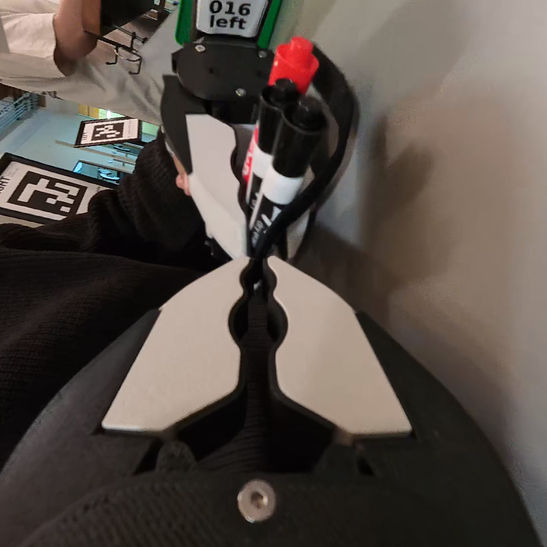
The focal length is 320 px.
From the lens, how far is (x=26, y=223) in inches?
31.75

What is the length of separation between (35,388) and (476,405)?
0.863 ft

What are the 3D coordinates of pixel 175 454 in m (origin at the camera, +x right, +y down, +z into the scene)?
(-0.018, 0.034, 0.058)

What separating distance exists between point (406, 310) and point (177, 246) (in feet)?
1.126

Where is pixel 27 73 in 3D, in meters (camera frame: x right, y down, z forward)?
(-0.663, -0.534, 0.846)

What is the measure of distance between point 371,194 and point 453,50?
61 millimetres

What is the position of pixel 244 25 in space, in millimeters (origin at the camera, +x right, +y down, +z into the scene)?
(-18, -153, 202)

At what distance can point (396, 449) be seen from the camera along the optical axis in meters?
0.063

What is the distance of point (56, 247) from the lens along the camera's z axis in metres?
0.378

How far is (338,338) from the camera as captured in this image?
88 mm

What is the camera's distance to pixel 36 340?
242mm

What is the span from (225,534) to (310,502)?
0.54 inches

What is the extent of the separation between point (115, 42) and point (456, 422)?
86.6cm

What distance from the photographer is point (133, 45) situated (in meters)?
0.670

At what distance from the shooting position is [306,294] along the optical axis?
106 mm

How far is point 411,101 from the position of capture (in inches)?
5.68

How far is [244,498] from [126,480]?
0.019 meters

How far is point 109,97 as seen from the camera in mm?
1012
